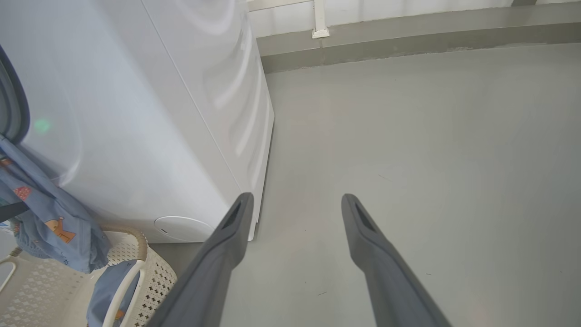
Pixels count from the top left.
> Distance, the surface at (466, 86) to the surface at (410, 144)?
32.8 centimeters
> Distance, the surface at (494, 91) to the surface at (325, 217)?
63.8 centimeters
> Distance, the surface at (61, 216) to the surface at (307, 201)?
40.6 centimeters
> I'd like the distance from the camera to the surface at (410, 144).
55.3 centimeters
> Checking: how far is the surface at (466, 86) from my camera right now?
67.3 centimeters
